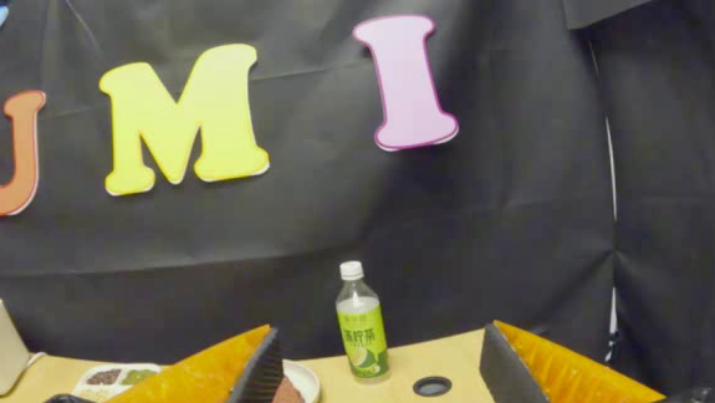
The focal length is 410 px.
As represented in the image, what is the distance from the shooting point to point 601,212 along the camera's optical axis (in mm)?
775

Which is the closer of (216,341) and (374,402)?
(374,402)

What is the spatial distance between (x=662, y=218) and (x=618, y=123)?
24.9 centimetres

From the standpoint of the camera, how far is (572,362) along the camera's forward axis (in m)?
0.107

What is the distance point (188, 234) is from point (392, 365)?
1.534ft

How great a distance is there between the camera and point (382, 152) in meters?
0.751

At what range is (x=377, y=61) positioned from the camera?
0.728 metres

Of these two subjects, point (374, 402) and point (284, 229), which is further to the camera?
point (284, 229)

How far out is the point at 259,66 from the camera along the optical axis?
737 mm

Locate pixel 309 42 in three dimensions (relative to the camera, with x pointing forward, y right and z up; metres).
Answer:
(0.738, -0.100, 0.358)

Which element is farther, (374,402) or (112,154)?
(112,154)

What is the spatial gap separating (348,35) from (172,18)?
0.388 m

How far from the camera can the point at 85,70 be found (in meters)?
0.671

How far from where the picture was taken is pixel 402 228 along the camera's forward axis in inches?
30.59

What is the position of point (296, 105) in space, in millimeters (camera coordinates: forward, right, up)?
(745, -119, 210)

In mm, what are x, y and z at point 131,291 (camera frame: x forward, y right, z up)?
(711, -469, -219)

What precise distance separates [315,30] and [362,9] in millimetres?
111

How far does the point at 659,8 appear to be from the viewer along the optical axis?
19.60 inches

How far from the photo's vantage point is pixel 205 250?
73.7 cm

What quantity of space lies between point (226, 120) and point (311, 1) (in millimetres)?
329

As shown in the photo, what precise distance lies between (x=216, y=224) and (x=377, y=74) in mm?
454
